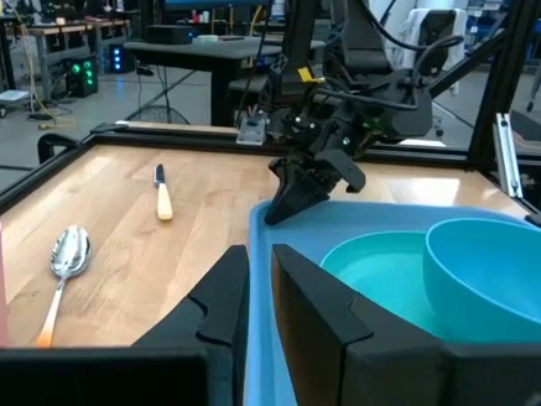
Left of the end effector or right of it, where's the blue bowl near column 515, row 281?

right

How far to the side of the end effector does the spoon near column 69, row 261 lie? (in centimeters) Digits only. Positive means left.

16.3

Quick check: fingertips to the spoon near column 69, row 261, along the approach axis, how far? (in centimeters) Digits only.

26.5

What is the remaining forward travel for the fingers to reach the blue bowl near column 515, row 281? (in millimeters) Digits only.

202

